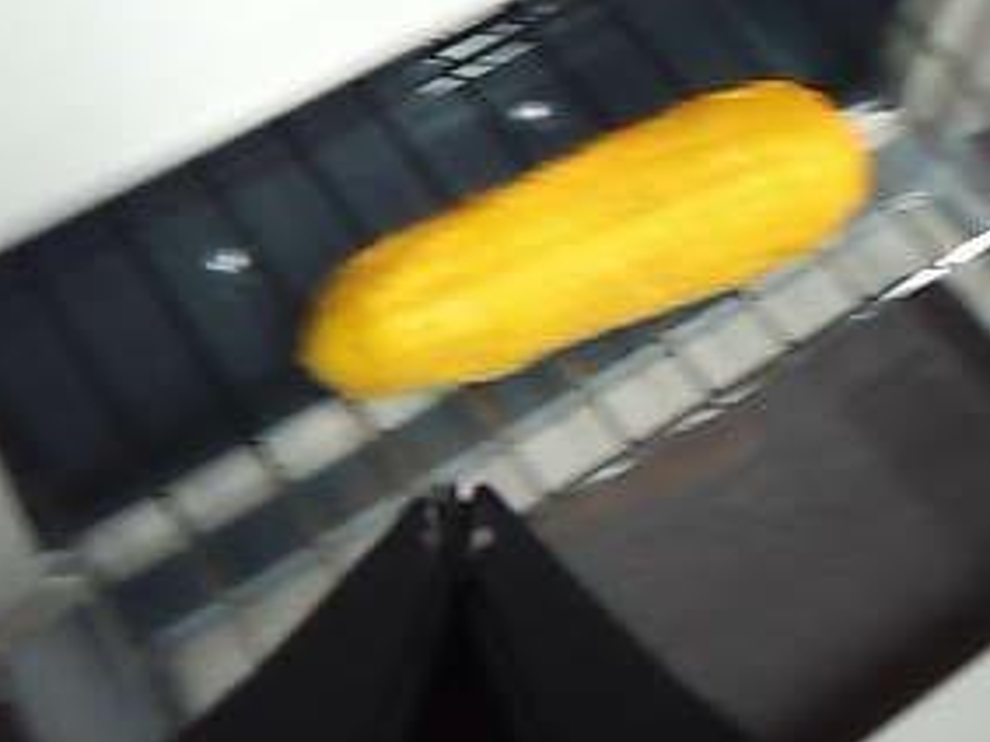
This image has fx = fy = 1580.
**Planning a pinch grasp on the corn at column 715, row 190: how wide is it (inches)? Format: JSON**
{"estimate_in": 1.5}

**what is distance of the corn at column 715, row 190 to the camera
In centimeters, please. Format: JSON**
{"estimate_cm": 35.0}

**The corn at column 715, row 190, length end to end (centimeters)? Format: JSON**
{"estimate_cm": 13.6}

